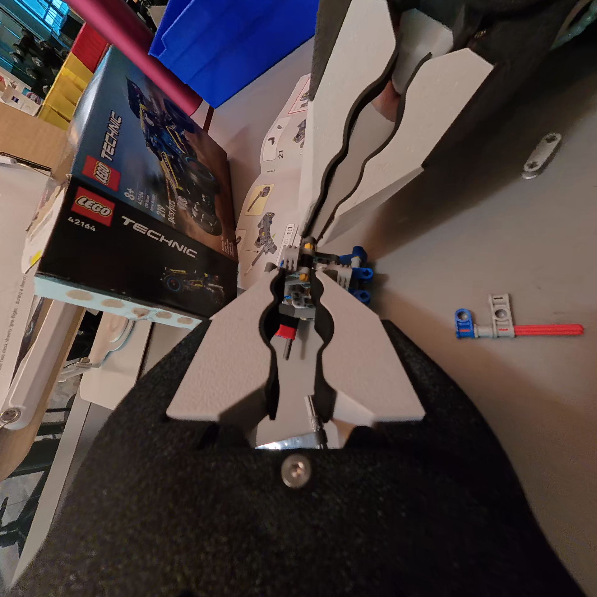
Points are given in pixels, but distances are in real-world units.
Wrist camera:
Tell me how far it is between the spot at column 113, row 81 and the spot at column 409, row 3.
Answer:
Close to 244mm.
Tell me how far it is between the spot at column 208, row 238 and the spot at column 520, row 266.
Answer:
Close to 233mm.
Tell me how far it is between the spot at column 38, row 334 and the spot at column 238, row 163.
Answer:
Close to 277mm.
How far does the spot at column 76, row 555 lie from the point of view of this shot?
Answer:
Roughly 41mm.
